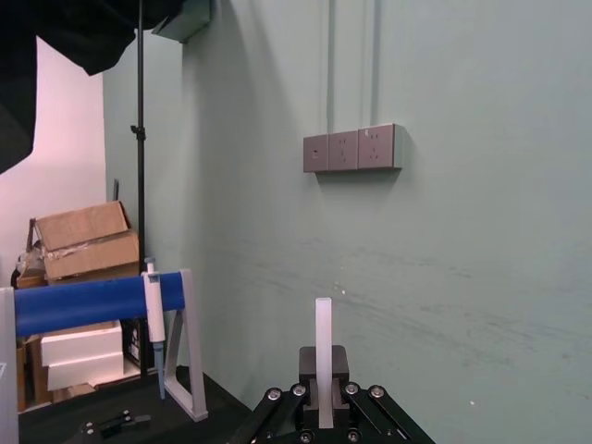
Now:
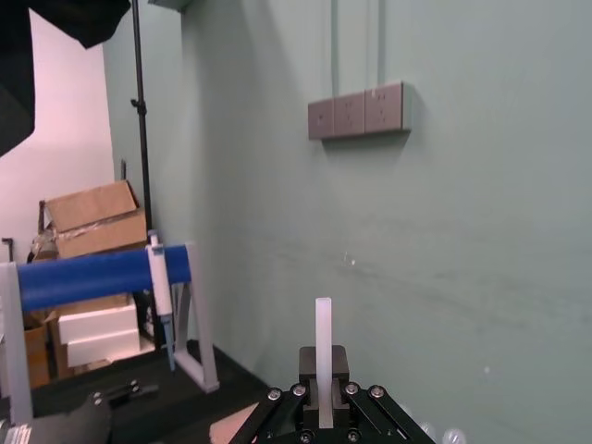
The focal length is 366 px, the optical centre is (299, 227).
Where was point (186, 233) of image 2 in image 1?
[178, 255]
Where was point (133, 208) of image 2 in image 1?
[125, 229]
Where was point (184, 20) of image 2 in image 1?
[185, 51]
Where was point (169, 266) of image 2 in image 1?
[164, 294]
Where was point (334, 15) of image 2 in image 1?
[331, 57]
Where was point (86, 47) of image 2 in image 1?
[90, 74]
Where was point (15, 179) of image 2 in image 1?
[5, 196]
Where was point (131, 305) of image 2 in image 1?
[117, 327]
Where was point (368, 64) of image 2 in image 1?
[362, 104]
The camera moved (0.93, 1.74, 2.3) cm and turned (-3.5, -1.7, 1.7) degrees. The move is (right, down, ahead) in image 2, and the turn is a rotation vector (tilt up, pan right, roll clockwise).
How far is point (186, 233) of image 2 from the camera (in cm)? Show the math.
Match in image 1: (178, 255)
Lens distortion: small
Without the rotation = (178, 255) rotated by (3.5, 1.7, -1.7) degrees = (191, 236)
Disparity in x = 191 − 186 = 5 px, too small to triangulate
Depth by eye ≈ 159.4 cm
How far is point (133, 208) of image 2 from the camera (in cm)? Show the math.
Match in image 1: (125, 229)
Lens distortion: small
Without the rotation = (125, 229) rotated by (3.5, 1.7, -1.7) degrees = (138, 212)
Disparity in x = 138 − 133 = 5 px, too small to triangulate
Depth by eye ≈ 174.9 cm
